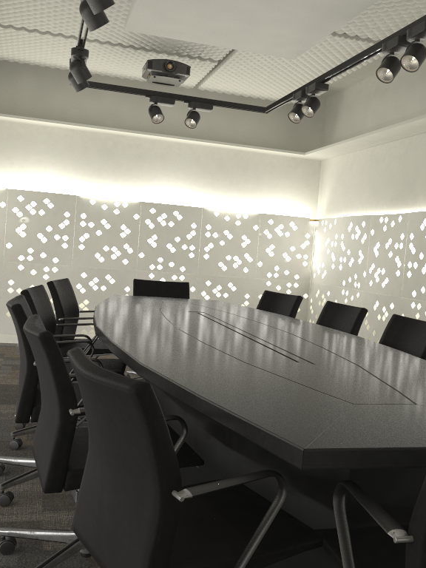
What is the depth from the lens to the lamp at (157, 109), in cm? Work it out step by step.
Edges: (157, 96), (157, 124)
Real size parallel to the image plane ≈ 20.0 cm
Size in pixels = 124 - 96 = 28 px
Focal length ≈ 660 px
Distance = focal length * real size / size in pixels = 660 * 20.0 / 28 = 471.4 cm
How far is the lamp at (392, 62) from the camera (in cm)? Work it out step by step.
Edges: (399, 35), (384, 83)
Real size parallel to the image plane ≈ 23.8 cm
Size in pixels = sqrt((399 - 384)^2 + (83 - 35)^2) = 50 px
Distance = focal length * real size / size in pixels = 660 * 23.8 / 50 = 314.2 cm
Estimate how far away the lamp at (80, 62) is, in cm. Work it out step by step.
Edges: (77, 45), (82, 84)
Real size parallel to the image plane ≈ 22.2 cm
Size in pixels = sqrt((82 - 77)^2 + (84 - 45)^2) = 39 px
Distance = focal length * real size / size in pixels = 660 * 22.2 / 39 = 375.7 cm
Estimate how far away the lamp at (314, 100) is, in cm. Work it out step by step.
Edges: (321, 82), (304, 115)
Real size parallel to the image plane ≈ 23.2 cm
Size in pixels = sqrt((321 - 304)^2 + (115 - 82)^2) = 37 px
Distance = focal length * real size / size in pixels = 660 * 23.2 / 37 = 413.8 cm
